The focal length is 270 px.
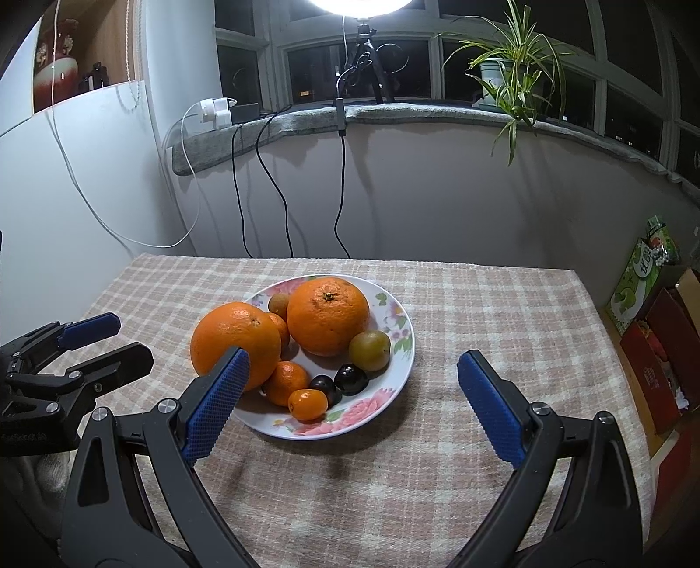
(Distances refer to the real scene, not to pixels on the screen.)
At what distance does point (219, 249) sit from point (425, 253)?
500 millimetres

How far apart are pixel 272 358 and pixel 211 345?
0.04 metres

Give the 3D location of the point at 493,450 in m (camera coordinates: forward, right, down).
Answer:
(0.150, 0.106, 0.130)

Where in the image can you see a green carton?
(643, 280)

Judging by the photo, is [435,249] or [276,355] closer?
[276,355]

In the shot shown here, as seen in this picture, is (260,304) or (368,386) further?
(260,304)

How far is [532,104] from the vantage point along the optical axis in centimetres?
23.5

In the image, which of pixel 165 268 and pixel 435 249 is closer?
pixel 165 268

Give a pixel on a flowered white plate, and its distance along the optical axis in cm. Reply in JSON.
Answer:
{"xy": [400, 350], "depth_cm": 21.0}

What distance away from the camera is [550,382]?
0.19 meters

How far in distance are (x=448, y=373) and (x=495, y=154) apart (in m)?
0.38

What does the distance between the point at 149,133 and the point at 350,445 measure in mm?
708

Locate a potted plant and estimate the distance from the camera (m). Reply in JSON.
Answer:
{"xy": [503, 79], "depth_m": 0.260}

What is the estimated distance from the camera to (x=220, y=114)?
42.6cm

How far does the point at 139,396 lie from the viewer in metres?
0.20

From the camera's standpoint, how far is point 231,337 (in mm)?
159

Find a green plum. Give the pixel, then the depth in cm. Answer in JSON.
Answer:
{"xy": [370, 350], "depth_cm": 19.8}

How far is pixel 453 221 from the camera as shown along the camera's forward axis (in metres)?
0.49

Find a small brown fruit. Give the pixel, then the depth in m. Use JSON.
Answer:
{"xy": [279, 302], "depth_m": 0.248}

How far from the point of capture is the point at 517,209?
0.44m

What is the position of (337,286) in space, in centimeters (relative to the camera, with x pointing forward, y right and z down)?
(22.7, -1.2, 0.9)

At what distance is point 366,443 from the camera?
0.17 meters

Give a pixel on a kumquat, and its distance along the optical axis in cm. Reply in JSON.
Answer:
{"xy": [307, 404], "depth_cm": 16.7}
